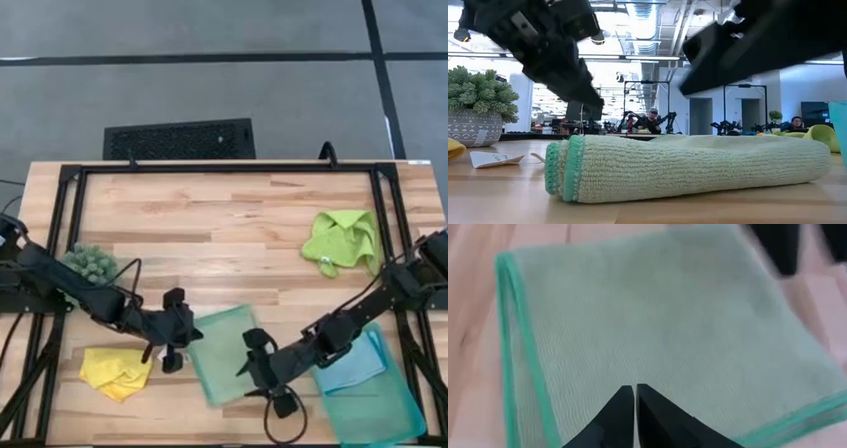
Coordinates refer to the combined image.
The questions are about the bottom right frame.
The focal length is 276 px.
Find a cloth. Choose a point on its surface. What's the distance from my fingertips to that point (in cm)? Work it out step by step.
Where the fingertips would meet: pixel (633, 397), depth ~ 11.0 cm
Cloth: pixel (657, 321), depth ~ 20.6 cm
Ahead = object depth - fingertip depth = 20.6 - 11.0 = 9.6 cm
Right of the fingertips ~ 2.7 cm
Down from the fingertips ~ -4.0 cm
Total distance = sqrt(ahead**2 + right**2 + down**2) = sqrt(9.6**2 + 2.7**2 + (-4.0)**2) = 10.7 cm
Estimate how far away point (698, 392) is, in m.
0.182
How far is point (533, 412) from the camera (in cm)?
16.3
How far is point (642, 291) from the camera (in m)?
0.218
